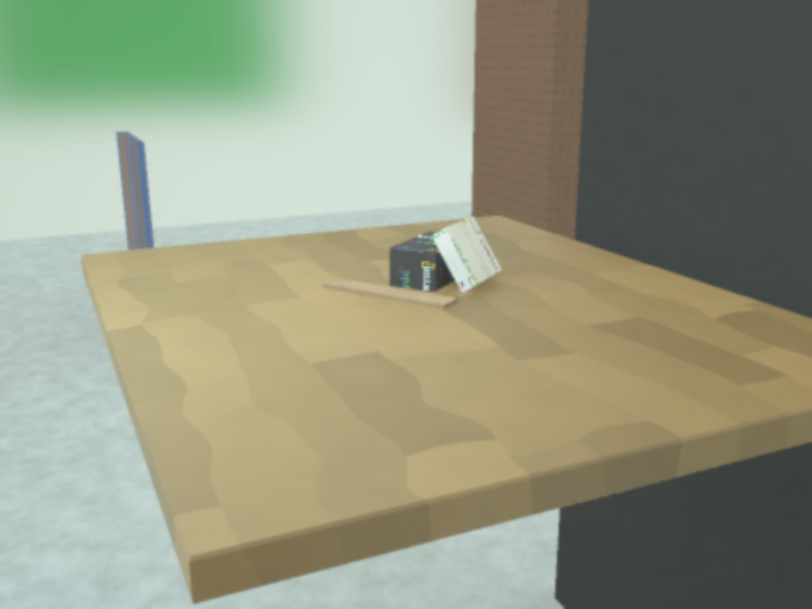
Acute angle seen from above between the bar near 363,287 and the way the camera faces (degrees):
58
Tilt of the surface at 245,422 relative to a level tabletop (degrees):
0
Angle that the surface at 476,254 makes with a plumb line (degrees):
32
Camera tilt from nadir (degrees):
73
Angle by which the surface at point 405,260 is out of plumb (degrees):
0
